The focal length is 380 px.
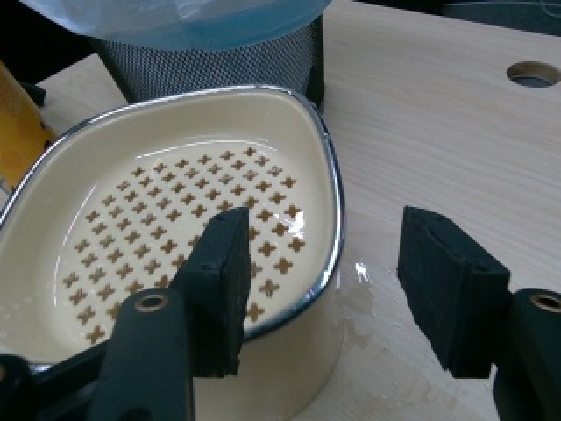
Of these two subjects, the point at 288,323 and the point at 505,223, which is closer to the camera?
the point at 288,323

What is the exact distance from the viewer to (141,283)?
0.16m

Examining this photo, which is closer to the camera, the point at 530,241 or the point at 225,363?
the point at 225,363

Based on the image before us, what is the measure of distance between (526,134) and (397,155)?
113mm

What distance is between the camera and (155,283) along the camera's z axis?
155 mm

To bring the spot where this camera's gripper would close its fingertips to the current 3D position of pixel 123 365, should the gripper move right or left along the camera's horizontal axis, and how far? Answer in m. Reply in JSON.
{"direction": "left", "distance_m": 0.034}

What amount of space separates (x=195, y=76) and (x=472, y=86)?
0.896 feet

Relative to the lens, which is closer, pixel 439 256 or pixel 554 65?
pixel 439 256

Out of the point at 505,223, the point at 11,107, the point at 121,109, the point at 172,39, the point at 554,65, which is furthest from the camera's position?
the point at 554,65

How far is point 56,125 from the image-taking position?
0.46 metres

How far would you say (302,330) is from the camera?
0.11 metres

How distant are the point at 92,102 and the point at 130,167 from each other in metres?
0.34

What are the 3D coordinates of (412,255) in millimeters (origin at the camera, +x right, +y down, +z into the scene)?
(33, 11, 93)

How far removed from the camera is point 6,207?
166 mm

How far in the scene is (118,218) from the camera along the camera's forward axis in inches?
7.33

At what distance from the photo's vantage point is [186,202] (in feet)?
0.62

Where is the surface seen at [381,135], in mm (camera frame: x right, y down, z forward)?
(94, -69, 350)

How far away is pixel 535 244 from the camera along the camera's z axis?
0.828ft

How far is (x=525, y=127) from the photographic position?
32.6 cm

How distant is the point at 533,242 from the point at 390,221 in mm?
97

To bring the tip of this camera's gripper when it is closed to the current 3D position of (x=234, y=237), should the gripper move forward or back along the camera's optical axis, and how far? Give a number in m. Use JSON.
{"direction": "back", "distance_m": 0.026}

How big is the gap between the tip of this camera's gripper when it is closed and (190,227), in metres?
0.08

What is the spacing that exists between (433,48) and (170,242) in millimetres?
403

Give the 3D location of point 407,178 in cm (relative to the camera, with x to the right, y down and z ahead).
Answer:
(10.5, -2.7, 31.1)

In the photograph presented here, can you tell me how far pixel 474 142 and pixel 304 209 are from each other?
0.748 ft

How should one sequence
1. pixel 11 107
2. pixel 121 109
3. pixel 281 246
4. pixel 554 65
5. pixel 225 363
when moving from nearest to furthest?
pixel 225 363, pixel 281 246, pixel 121 109, pixel 11 107, pixel 554 65

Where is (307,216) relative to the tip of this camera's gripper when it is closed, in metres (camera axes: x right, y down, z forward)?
(0.000, -0.006, 0.055)
